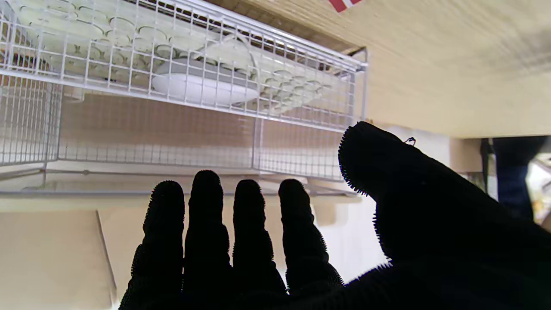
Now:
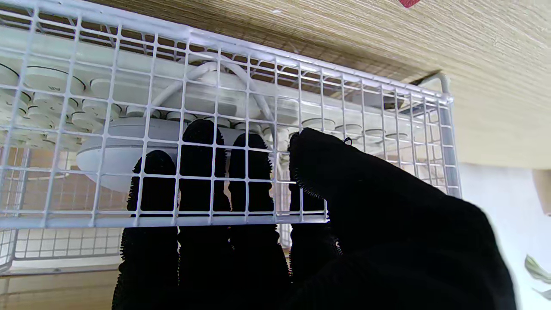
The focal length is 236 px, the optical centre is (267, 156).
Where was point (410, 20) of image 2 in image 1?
[345, 16]
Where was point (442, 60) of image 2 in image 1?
[366, 40]
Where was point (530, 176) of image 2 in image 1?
[447, 142]
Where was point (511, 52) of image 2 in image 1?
[404, 41]
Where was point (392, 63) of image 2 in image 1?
[337, 39]
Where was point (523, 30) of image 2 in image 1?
[405, 29]
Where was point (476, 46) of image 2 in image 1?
[383, 35]
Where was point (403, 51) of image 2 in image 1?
[343, 32]
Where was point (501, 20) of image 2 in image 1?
[392, 22]
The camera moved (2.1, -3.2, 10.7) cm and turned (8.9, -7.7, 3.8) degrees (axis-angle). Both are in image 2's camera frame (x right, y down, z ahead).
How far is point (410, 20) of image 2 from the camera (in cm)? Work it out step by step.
Same point in image 1: (345, 16)
Lens distortion: small
Without the rotation = (345, 16) rotated by (-8.9, 7.7, -3.8) degrees = (366, 51)
Shift in x = 366 - 410 = -44 px
Pixels from centre = 366 - 267 = 99 px
Depth = (focal length · move right - pixels from centre · move ahead) / shift = (236 · 2.1 - 99 · 10.7) / (-44) = (495.6 - 1059.3) / (-44) = -563.7 / (-44) = 12.8 cm
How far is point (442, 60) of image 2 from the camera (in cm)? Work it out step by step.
Same point in image 1: (366, 40)
Lens distortion: small
Without the rotation = (366, 40) rotated by (-8.9, 7.7, -3.8) degrees = (391, 70)
Shift in x = 391 - 442 = -51 px
Pixels from centre = 391 - 267 = 124 px
Depth = (focal length · move right - pixels from centre · move ahead) / shift = (236 · 2.1 - 124 · 10.7) / (-51) = (495.6 - 1326.8) / (-51) = -831.2 / (-51) = 16.3 cm
